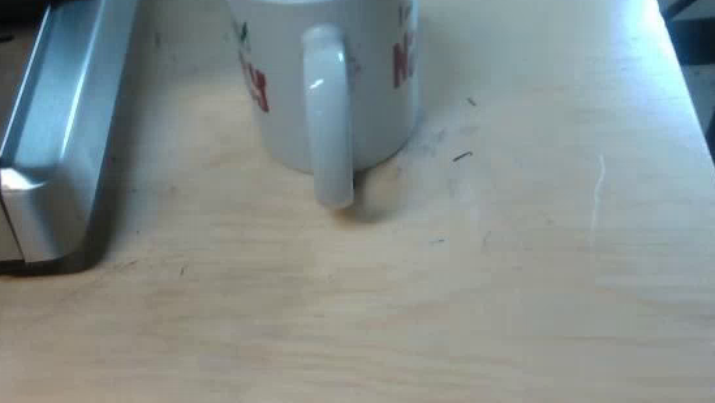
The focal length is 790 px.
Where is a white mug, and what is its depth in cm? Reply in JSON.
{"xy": [327, 46], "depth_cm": 30.2}
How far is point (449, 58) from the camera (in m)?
0.413
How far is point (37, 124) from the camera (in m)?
0.339
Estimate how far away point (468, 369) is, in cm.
31.1
